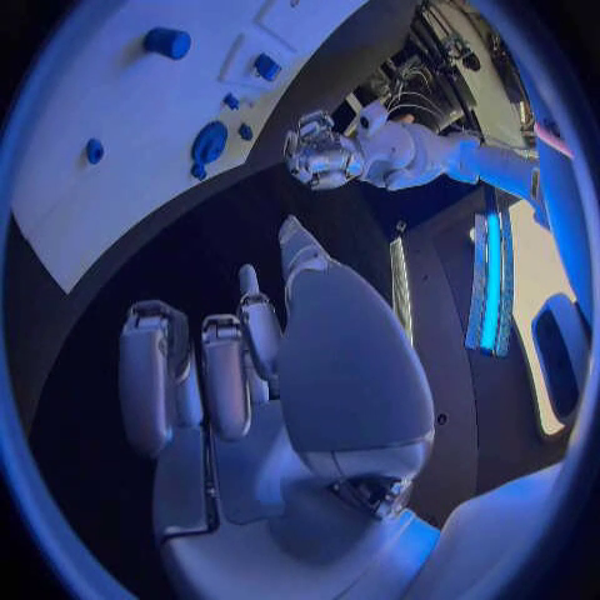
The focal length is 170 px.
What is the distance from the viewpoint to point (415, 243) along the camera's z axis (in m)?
2.13

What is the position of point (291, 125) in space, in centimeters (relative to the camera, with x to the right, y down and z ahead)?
(-1.0, -38.5, 37.0)

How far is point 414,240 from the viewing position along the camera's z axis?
7.089 feet

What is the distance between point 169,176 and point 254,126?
0.587 feet

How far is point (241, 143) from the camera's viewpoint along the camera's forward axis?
269 millimetres

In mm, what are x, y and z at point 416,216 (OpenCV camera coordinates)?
(1921, -1054, 2136)

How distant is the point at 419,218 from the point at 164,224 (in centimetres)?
303.5

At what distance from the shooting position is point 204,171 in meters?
0.22

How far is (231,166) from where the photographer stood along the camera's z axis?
310 millimetres

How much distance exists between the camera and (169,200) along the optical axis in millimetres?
212

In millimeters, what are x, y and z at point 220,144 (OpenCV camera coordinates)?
(-111, -184, 195)

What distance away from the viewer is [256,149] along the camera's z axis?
34.1 cm

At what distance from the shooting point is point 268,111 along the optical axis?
243 mm

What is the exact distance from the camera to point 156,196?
7.03 inches
